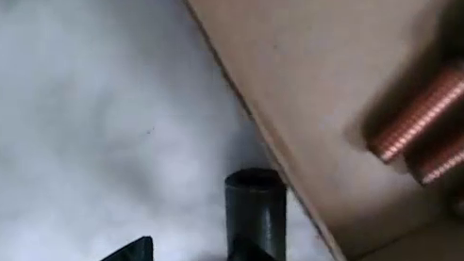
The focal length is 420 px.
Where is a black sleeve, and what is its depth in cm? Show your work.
Position in the image: (256, 210)
Edges: (226, 216), (286, 216)
Size in the image = 286 − 226 = 60 px
True size ≈ 1.7 cm
Depth = focal length × true size / size in the image = 420 × 1.7 / 60 = 11.9 cm
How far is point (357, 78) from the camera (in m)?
0.123
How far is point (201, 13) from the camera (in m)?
0.116
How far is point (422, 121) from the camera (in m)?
0.120
